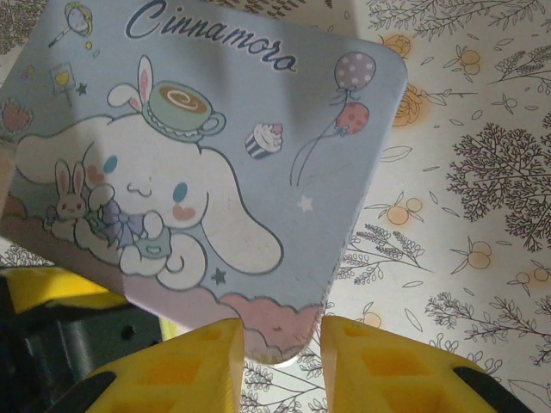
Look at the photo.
Input: What is the depth gap between the gripper fingertips and the pale lavender tin located at (216, 155), along the approach direction only? I need it in mm.
Output: ~45 millimetres
Input: Which way and how far, horizontally and vertically, to line the fingers up with the pale lavender tin located at (216, 155)? I need it in mm.
Output: left: 22 millimetres; up: 38 millimetres
